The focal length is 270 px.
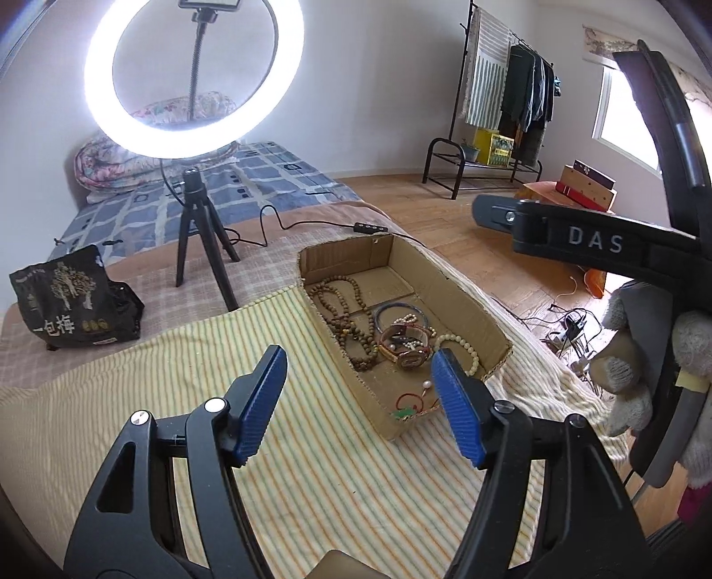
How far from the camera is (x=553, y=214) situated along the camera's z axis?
7.3 centimetres

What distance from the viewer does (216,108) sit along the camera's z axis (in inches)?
9.41

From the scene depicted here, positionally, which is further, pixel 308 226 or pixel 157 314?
pixel 308 226

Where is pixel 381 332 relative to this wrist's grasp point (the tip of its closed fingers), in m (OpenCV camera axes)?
(0.031, 0.029, 0.206)

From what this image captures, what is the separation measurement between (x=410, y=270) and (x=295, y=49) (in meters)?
0.347

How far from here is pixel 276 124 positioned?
1380 mm

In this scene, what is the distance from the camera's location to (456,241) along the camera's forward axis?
4.140 ft

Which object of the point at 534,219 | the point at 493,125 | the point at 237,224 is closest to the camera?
the point at 534,219

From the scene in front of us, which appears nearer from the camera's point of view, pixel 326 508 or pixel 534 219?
pixel 534 219

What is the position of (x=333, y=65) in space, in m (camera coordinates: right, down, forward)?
(-0.146, -1.307, 1.289)

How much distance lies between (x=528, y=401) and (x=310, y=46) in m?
1.811

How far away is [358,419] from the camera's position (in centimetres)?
25.1

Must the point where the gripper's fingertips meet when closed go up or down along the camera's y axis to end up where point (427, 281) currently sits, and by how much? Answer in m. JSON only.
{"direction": "up", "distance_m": 0.033}

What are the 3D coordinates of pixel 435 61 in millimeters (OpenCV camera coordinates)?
(599, -1664, 1528)

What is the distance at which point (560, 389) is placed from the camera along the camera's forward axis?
0.937 ft

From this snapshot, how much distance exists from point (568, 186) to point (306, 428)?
1.911m

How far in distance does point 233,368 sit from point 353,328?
15.1 cm

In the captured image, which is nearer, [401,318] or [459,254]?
[401,318]

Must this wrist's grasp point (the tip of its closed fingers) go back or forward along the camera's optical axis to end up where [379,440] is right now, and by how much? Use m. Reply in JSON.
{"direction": "forward", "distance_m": 0.104}

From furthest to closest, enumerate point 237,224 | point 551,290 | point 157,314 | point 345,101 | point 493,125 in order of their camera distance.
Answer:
point 493,125, point 345,101, point 551,290, point 237,224, point 157,314

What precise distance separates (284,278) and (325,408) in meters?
0.222

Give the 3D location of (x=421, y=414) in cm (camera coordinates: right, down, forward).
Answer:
(5.2, 10.8, 19.8)

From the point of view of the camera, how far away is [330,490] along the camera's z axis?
19.0 centimetres

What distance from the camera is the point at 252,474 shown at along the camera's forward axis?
0.626 ft

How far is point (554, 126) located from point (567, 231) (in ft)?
10.094

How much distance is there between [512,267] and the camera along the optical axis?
1.137 m

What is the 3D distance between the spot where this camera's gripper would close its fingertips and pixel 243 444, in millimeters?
76
